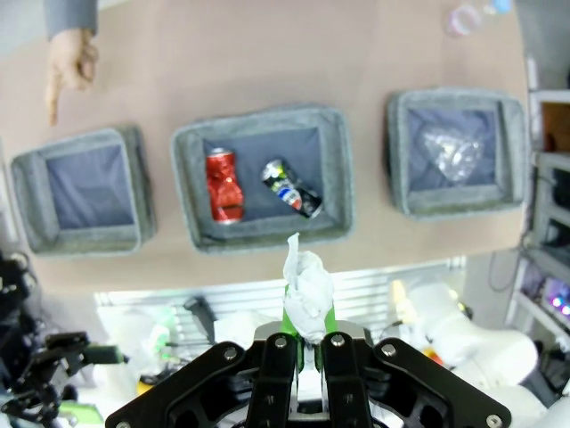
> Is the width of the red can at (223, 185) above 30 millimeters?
Yes.
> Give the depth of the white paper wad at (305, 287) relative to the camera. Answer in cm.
Depth: 12.4 centimeters.
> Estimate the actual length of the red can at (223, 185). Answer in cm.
I'd guess 13.1 centimeters.
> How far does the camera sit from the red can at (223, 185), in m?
0.549 meters or so.
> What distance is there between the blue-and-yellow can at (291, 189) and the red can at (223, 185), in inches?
Roughly 4.5 inches in a straight line.
